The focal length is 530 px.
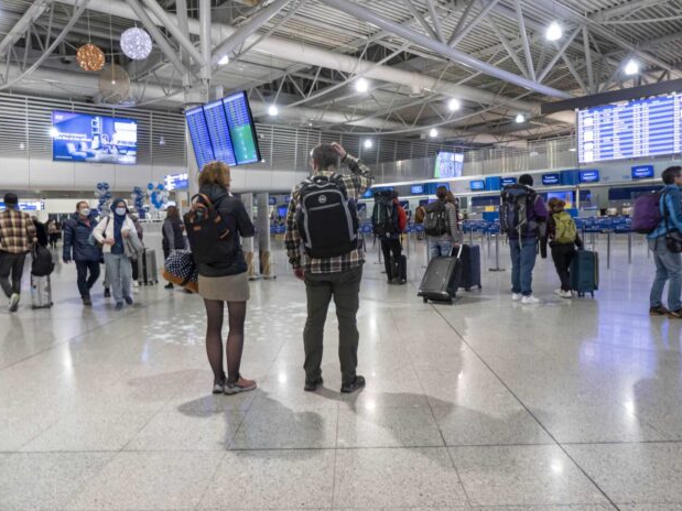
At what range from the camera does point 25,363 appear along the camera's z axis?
180 inches

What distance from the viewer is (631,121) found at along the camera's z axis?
533 inches

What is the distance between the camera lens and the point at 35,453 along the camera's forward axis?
2.73m

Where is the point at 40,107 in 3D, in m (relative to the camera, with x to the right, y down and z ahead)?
(-12.06, -5.94, 21.22)

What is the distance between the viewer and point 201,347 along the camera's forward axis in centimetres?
508

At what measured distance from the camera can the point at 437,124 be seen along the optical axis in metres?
26.2

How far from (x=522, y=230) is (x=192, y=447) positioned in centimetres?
527

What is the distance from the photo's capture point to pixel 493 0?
11375mm

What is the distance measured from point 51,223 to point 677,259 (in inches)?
1015

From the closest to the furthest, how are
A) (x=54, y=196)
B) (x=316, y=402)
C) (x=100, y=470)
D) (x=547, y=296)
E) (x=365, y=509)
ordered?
(x=365, y=509)
(x=100, y=470)
(x=316, y=402)
(x=547, y=296)
(x=54, y=196)

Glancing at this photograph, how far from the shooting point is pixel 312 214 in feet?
11.0

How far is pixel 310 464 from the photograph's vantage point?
2.55 meters

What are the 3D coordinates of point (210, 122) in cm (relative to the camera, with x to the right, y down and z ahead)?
(-204, -208, 833)

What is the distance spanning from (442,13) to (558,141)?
1153cm

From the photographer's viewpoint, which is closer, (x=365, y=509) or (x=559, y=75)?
(x=365, y=509)

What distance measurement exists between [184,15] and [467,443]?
9071 mm

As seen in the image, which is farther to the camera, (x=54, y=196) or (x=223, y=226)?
(x=54, y=196)

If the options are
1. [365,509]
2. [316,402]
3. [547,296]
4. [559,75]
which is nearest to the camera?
[365,509]

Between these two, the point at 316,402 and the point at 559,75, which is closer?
the point at 316,402

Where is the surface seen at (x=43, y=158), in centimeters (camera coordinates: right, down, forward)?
(-1239, -406, 2204)

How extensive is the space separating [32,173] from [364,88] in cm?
1447

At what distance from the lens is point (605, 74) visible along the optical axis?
66.8 ft

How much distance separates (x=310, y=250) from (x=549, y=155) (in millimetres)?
22445
